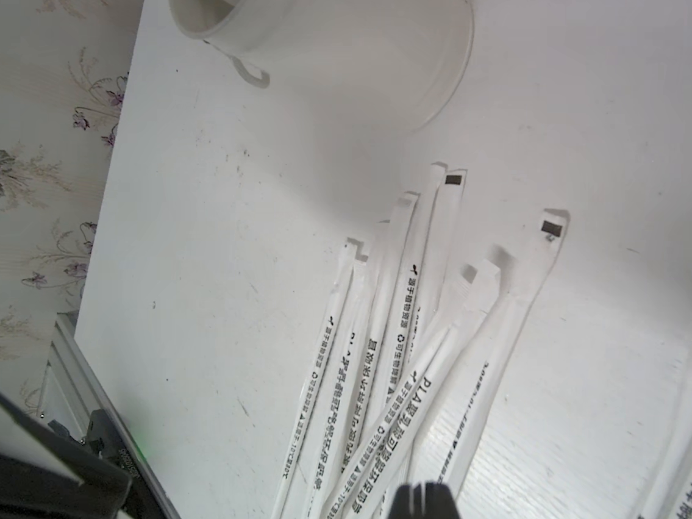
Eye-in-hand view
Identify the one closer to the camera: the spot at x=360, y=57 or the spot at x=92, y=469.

the spot at x=92, y=469

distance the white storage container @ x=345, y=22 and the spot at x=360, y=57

1.8 cm

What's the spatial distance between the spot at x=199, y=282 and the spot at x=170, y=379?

9.8 cm

